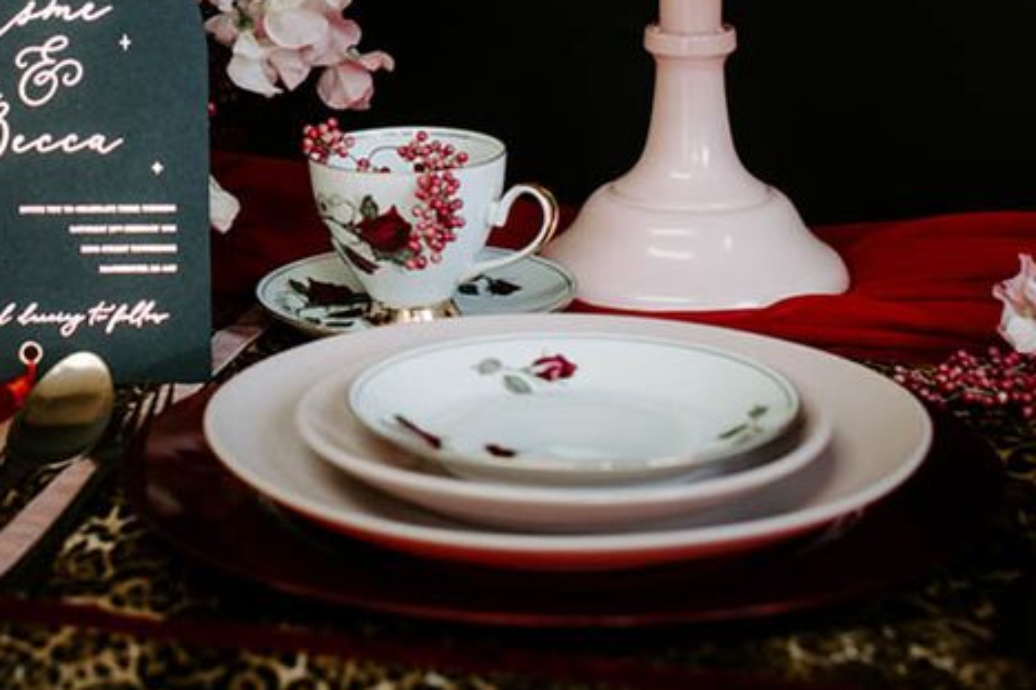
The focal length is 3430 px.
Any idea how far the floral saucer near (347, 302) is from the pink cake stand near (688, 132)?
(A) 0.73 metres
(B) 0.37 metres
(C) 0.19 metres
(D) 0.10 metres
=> C
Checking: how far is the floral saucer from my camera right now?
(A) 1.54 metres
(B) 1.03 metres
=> A
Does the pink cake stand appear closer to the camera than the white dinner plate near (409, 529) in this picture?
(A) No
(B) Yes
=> A
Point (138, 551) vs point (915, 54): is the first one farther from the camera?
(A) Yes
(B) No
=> B
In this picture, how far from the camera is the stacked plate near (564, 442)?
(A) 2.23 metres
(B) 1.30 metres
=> B
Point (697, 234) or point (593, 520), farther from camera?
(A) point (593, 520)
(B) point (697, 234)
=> B
